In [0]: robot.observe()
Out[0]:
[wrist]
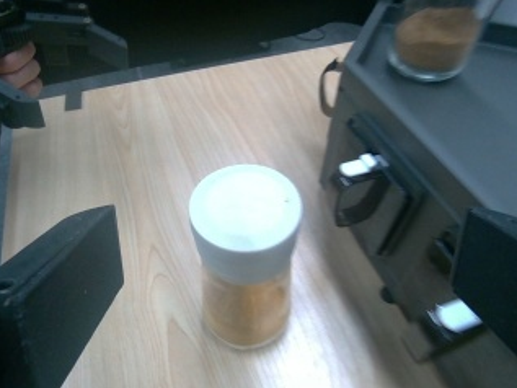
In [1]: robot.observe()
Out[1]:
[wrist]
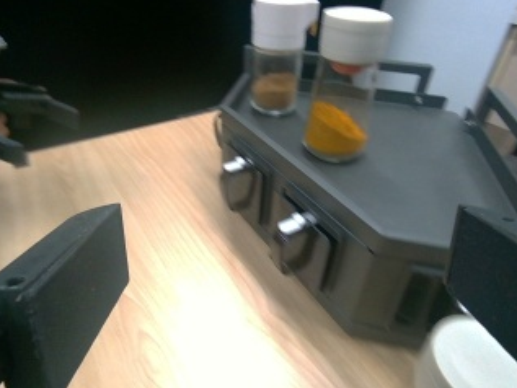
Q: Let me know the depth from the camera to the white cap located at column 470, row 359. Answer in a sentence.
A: The range from the camera to the white cap located at column 470, row 359 is 26.4 centimetres.
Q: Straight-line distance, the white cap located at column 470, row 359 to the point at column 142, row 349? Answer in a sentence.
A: Taking depth into account, the white cap located at column 470, row 359 and the point at column 142, row 349 are 29.1 centimetres apart.
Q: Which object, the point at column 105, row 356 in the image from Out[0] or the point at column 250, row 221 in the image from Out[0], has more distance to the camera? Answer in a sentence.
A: Measured from the camera, the farther of the point at column 105, row 356 in the image from Out[0] and the point at column 250, row 221 in the image from Out[0] is the point at column 105, row 356 in the image from Out[0].
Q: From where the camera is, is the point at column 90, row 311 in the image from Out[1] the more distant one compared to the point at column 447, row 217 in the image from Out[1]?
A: No
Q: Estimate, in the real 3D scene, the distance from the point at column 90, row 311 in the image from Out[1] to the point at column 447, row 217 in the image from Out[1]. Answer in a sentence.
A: The straight-line distance between the point at column 90, row 311 in the image from Out[1] and the point at column 447, row 217 in the image from Out[1] is 34.6 centimetres.
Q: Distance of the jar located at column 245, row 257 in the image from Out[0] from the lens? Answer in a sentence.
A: The distance from the camera to the jar located at column 245, row 257 in the image from Out[0] is 23.3 centimetres.
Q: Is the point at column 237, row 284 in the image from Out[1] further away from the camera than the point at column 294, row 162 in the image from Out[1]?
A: Yes
